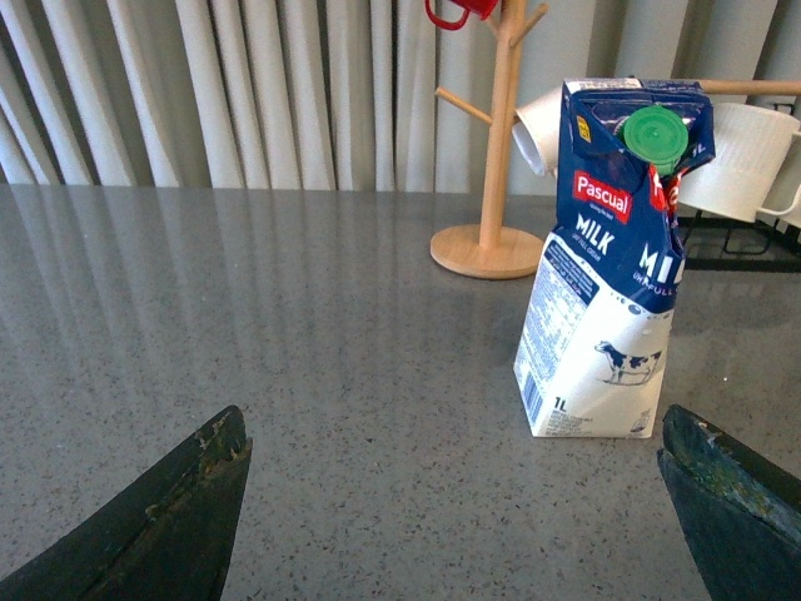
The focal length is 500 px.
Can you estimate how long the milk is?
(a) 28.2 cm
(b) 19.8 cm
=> (b)
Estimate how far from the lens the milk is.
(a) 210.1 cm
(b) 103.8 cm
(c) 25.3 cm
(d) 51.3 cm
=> (c)
